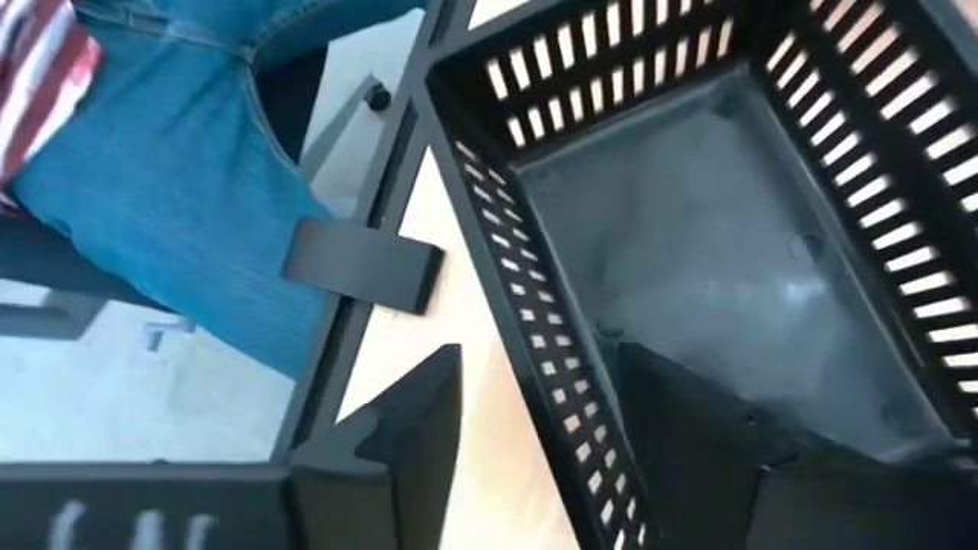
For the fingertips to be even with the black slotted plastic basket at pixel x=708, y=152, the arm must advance 7 centimetres.
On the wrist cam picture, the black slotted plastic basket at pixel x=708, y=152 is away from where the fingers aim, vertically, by 4 centimetres up.
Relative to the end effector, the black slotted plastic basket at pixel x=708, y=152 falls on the right.
